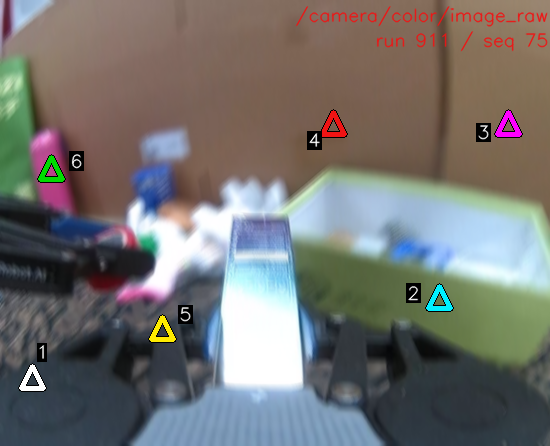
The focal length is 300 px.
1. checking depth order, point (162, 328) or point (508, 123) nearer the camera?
point (162, 328)
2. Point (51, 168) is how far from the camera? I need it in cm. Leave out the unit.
44.5
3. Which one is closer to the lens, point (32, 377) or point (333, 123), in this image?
point (32, 377)
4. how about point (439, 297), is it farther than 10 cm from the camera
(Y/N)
Y
